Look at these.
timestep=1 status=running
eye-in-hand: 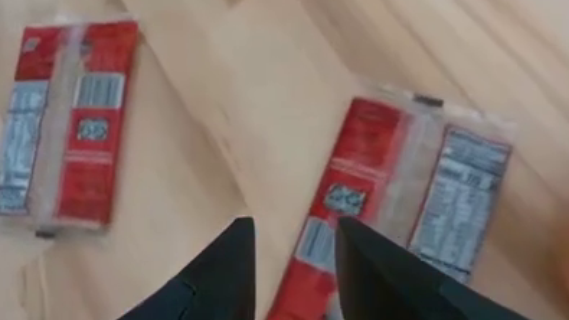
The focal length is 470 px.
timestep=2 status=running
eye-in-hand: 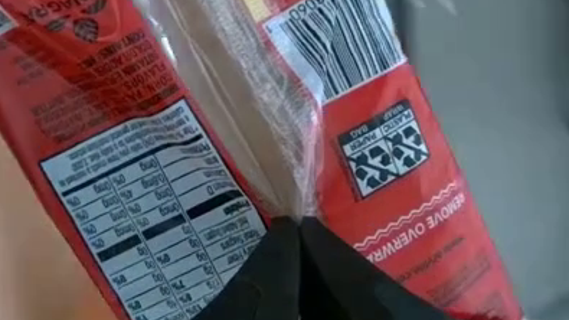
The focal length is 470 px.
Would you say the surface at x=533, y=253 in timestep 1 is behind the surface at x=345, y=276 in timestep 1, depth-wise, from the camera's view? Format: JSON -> {"result": true}
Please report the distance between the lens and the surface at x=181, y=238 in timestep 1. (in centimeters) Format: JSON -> {"result_cm": 32.7}
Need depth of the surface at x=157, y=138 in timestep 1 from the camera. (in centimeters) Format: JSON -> {"result_cm": 34.7}
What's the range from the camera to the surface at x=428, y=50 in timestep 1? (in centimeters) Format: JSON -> {"result_cm": 32.8}
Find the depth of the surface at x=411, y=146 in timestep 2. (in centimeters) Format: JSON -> {"result_cm": 12.2}
